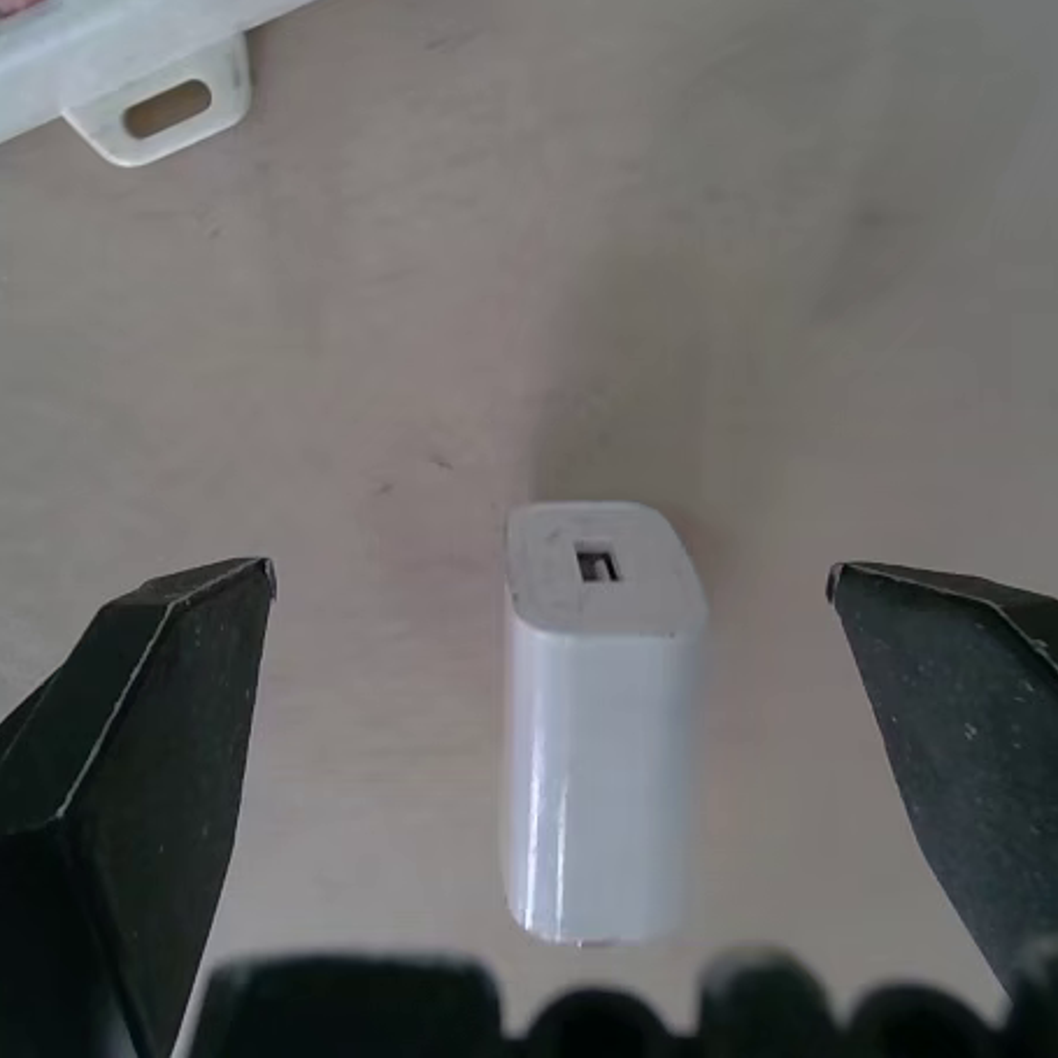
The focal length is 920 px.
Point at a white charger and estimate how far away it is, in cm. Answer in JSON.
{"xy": [605, 708], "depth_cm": 10.4}
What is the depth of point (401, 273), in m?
0.11
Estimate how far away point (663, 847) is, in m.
0.11
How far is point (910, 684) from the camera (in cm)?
8.9
